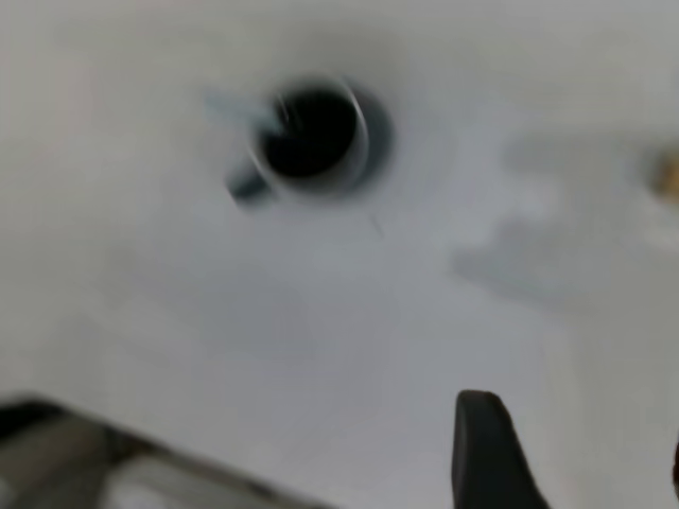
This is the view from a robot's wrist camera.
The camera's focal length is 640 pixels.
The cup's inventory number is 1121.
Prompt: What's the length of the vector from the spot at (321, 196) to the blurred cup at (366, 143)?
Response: Looks like 6.0 centimetres.

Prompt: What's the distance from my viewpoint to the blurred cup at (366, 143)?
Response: Roughly 48.0 centimetres.

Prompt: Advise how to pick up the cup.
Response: Grip it gently and keep it level.

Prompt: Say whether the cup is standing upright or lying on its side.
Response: The cup is standing upright.

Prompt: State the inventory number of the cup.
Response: 1121

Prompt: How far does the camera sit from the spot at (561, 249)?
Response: It's 47.9 centimetres away.

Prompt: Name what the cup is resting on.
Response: a pale, whitish surface

